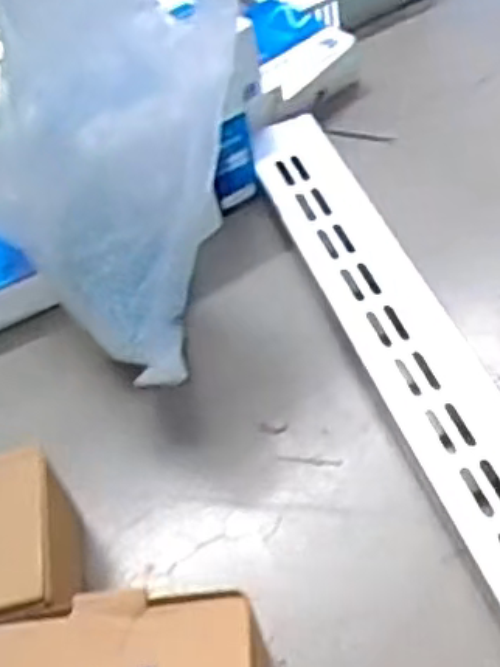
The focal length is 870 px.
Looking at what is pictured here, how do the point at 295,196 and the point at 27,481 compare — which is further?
the point at 295,196

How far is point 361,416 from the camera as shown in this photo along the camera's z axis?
61.4 cm

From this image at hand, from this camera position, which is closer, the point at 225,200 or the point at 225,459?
the point at 225,459

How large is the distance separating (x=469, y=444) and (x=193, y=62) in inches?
13.88

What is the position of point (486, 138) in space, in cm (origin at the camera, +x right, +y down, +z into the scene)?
(21.6, -17.8, 79.5)

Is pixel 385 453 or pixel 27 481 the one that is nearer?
pixel 27 481

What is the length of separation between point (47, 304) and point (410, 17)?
501 millimetres

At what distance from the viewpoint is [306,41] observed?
2.719ft

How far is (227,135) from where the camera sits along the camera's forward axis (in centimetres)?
72.1

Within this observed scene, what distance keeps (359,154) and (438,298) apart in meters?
0.189

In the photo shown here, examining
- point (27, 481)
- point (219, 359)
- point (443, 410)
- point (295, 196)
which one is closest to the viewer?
point (27, 481)

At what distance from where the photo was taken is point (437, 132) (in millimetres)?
804

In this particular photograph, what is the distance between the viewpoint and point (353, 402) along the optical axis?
0.624m

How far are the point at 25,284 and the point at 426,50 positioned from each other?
0.476m

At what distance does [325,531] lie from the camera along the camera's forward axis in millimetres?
563

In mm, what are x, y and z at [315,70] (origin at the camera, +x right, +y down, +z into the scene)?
(64, -253, 851)

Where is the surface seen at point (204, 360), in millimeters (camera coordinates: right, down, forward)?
(-33, 20, 642)

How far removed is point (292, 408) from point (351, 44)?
396 mm

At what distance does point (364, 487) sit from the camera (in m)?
0.582

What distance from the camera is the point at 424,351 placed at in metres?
0.606

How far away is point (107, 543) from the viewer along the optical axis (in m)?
0.578

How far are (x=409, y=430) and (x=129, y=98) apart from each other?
1.089 ft

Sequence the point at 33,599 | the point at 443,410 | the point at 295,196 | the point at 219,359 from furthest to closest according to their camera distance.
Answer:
1. the point at 295,196
2. the point at 219,359
3. the point at 443,410
4. the point at 33,599
